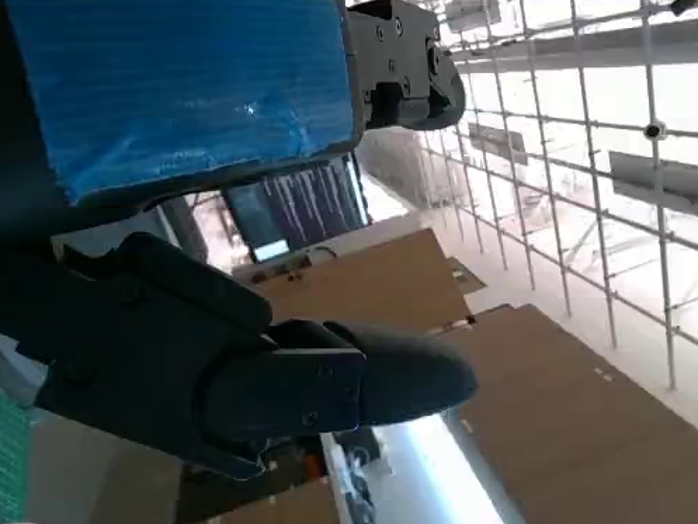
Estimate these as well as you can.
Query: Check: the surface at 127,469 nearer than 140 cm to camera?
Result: no
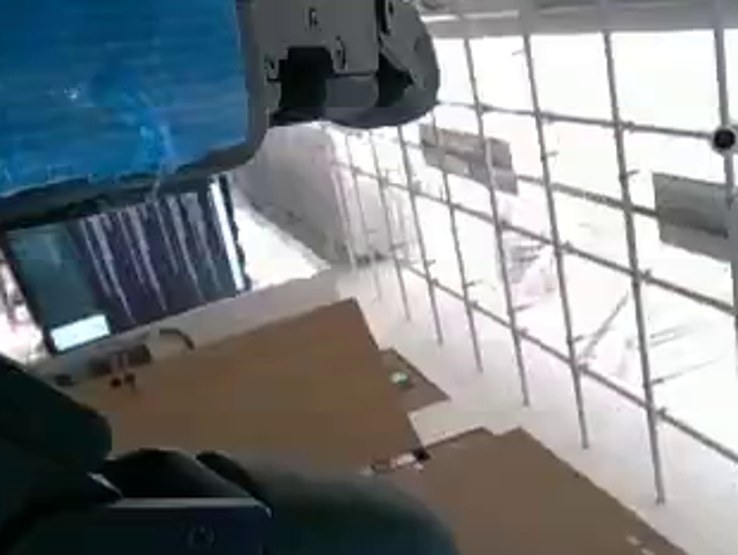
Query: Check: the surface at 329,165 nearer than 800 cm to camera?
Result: yes
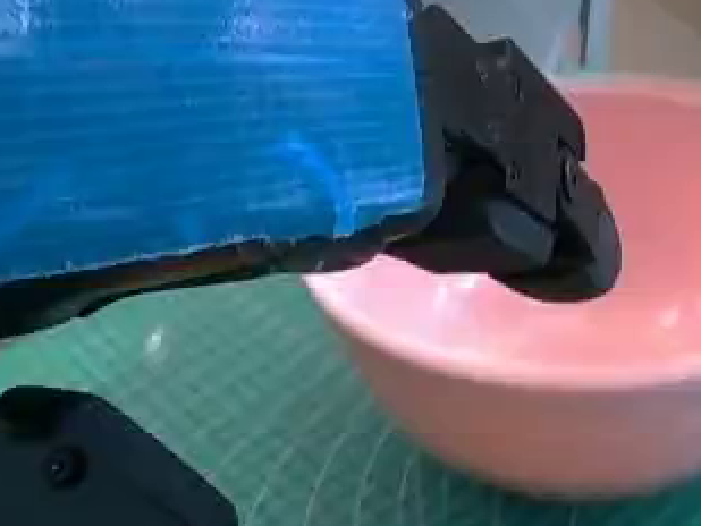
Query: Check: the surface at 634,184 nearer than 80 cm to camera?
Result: yes
